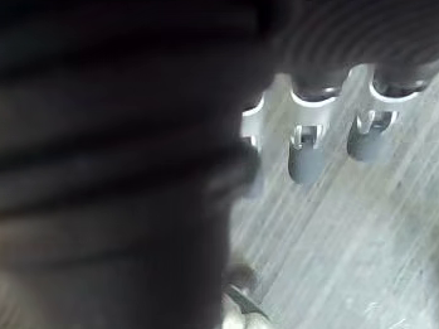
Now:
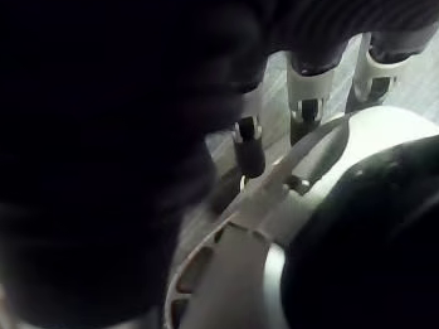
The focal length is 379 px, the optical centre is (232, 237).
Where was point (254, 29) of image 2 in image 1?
on the gripper
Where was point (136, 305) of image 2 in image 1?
on the gripper
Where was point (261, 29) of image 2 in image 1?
on the gripper
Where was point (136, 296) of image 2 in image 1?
on the gripper
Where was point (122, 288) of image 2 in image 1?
on the gripper
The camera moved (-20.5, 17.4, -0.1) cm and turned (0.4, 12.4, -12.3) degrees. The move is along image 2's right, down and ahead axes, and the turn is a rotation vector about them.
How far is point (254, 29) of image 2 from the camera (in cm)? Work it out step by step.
Same point in image 1: it moves with the camera, so can't triangulate
Depth by eye: about 5.4 cm
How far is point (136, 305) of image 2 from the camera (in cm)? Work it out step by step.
Same point in image 1: it moves with the camera, so can't triangulate
Depth by eye: about 6.6 cm
